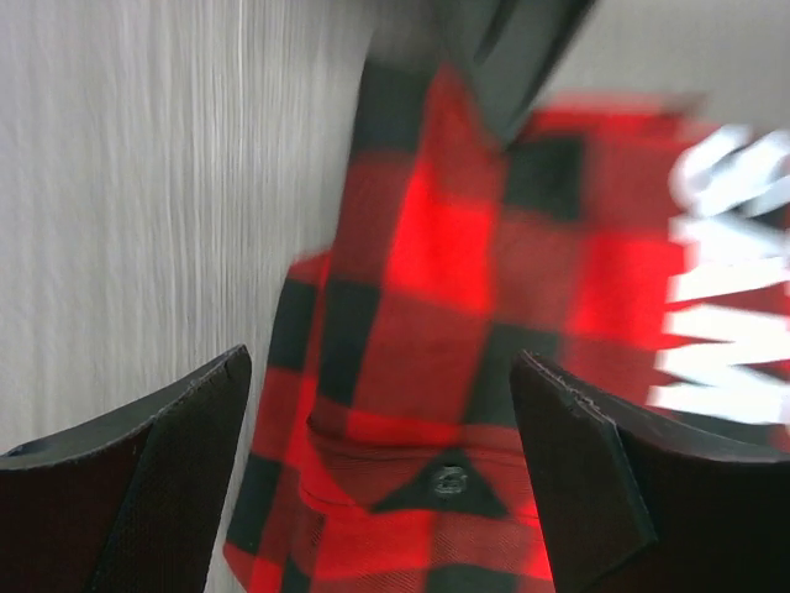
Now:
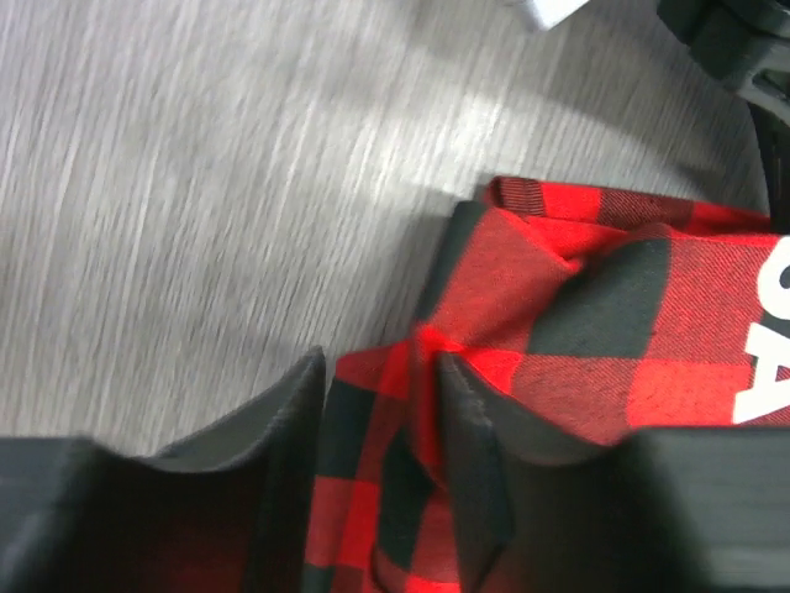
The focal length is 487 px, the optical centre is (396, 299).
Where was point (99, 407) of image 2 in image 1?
out of view
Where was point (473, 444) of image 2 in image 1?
on the gripper
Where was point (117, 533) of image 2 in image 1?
on the gripper
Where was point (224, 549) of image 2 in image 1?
on the gripper
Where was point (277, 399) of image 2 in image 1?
on the gripper
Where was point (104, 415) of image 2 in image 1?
out of view
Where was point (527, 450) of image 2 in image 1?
on the gripper
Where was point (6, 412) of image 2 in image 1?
out of view
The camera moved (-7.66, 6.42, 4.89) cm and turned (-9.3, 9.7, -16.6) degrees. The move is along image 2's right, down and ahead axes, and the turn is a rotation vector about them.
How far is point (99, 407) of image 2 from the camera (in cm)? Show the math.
Same point in image 1: out of view, so can't triangulate
Estimated depth ≈ 17.8 cm
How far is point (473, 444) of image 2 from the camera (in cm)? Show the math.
Same point in image 1: it moves with the camera, so can't triangulate
Estimated depth ≈ 8.4 cm
